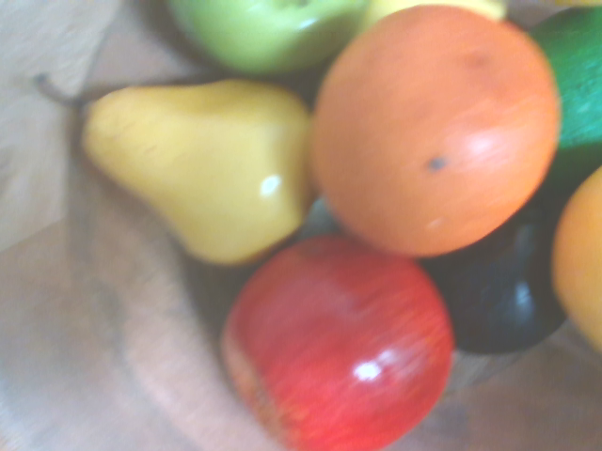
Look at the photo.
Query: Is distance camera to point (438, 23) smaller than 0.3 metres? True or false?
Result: True
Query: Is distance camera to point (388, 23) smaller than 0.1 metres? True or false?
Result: False
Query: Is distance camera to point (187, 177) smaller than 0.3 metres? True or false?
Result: True
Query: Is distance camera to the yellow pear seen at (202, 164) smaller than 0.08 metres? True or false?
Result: False
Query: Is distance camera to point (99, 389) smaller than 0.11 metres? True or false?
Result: False
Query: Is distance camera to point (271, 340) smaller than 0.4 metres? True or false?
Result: True
